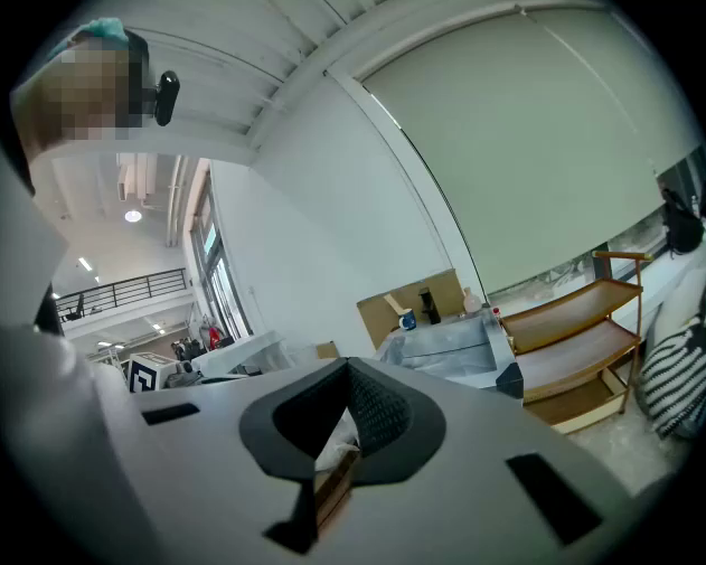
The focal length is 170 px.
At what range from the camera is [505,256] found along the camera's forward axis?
73.7cm

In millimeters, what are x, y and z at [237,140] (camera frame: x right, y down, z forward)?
(-1149, -1412, 1174)

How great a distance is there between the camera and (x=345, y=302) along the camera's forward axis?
115.8 cm

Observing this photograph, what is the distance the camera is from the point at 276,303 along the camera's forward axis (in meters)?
1.63

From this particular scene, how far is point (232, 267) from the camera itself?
83.45 inches

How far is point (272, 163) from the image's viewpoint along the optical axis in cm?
127.3

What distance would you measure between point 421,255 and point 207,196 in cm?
485.2

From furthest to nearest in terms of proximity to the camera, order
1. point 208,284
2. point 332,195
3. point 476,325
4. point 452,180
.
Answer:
point 208,284, point 332,195, point 452,180, point 476,325

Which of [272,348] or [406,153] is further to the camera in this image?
[272,348]

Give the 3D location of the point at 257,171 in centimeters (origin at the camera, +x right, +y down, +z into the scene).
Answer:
(-97.6, -113.4, 140.8)

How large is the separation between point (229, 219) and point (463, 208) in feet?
8.54

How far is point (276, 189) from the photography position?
1.30 metres

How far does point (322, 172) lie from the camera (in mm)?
1027

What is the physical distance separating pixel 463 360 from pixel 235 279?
104.09 inches

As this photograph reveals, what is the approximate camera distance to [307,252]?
1251 millimetres

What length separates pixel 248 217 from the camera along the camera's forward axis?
5.345 feet

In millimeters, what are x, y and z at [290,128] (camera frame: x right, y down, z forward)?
(-538, -1322, 1089)

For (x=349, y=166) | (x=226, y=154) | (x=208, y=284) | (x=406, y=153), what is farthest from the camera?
(x=208, y=284)

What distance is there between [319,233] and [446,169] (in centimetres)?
91.1

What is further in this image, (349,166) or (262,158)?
(262,158)

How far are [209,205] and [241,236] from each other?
98.51 inches

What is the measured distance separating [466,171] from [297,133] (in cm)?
128.3

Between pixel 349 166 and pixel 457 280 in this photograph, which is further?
pixel 349 166
